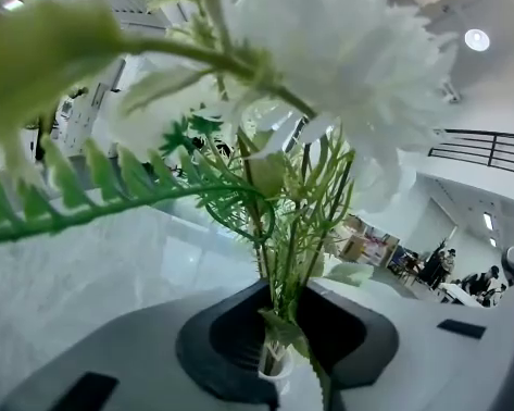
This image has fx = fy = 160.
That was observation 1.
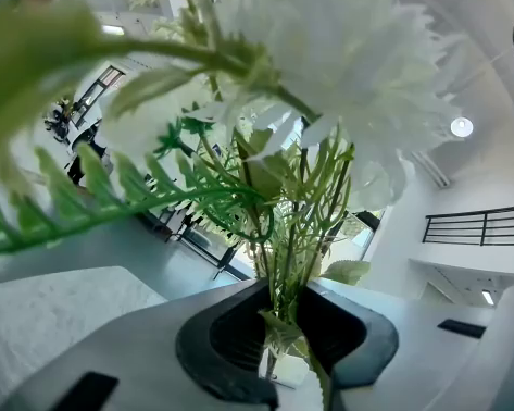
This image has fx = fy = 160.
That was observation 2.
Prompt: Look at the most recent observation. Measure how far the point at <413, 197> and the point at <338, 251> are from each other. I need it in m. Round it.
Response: 2.7 m

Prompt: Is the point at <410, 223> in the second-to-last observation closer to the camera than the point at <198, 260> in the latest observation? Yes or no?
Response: no

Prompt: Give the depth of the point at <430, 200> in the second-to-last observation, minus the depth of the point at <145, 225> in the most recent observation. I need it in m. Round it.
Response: 0.7 m

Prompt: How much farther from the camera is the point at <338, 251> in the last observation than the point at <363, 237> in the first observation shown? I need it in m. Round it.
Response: 0.5 m

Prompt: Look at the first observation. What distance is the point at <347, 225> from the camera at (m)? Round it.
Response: 3.0 m

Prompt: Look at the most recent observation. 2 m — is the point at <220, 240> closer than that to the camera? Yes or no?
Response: no

